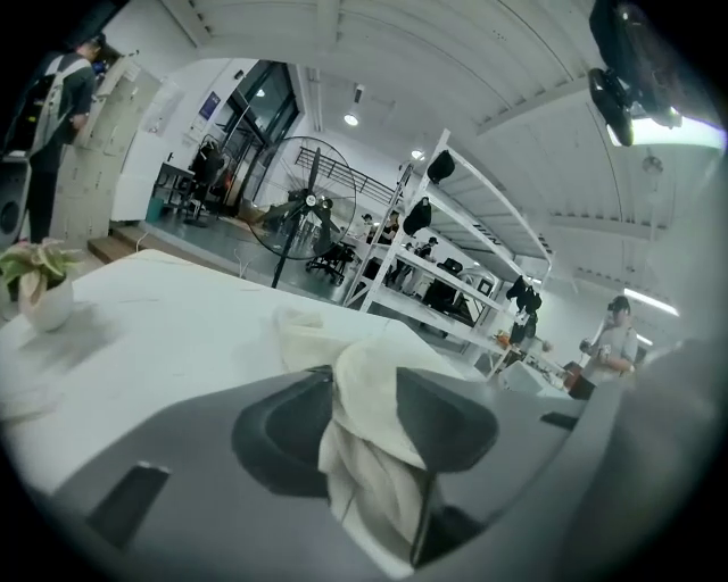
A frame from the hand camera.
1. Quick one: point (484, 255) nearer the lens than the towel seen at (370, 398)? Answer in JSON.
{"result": false}
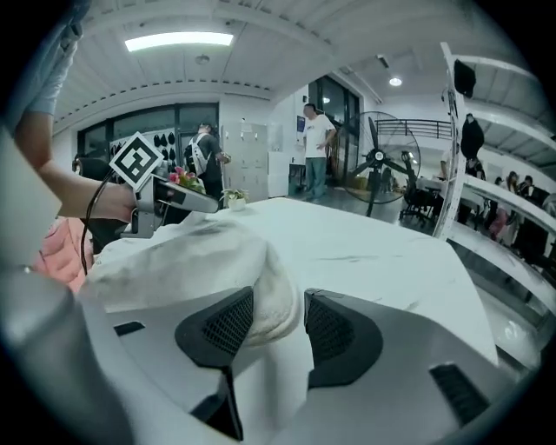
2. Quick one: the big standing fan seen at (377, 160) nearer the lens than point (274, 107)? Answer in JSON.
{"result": true}
